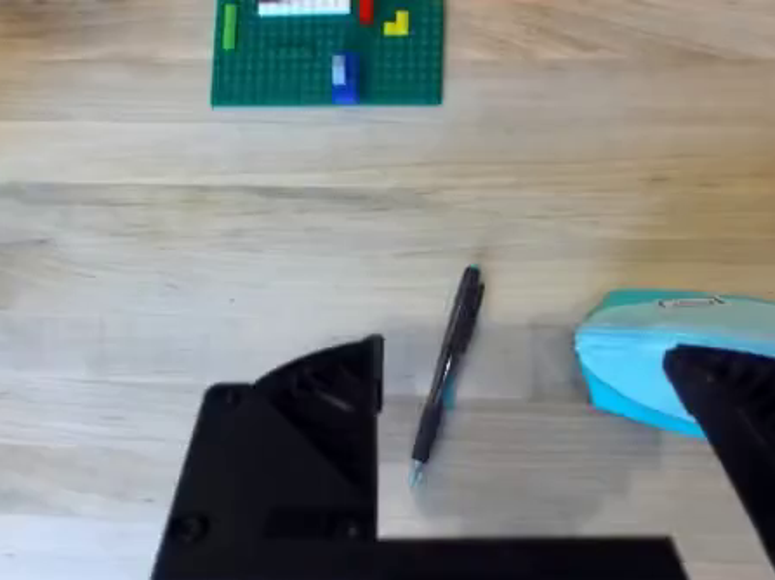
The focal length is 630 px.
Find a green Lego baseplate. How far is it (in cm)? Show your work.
Position in the image: (327, 51)
Opposite edges: (212, 53), (443, 53)
Size in pixels = 443 − 212 = 231 px
Real size ≈ 16.2 cm
Depth = focal length × real size ÷ size in pixels = 630 × 16.2 ÷ 231 = 44.2 cm
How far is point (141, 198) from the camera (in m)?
0.440
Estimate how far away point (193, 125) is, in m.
0.444
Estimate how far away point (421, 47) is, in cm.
43.3
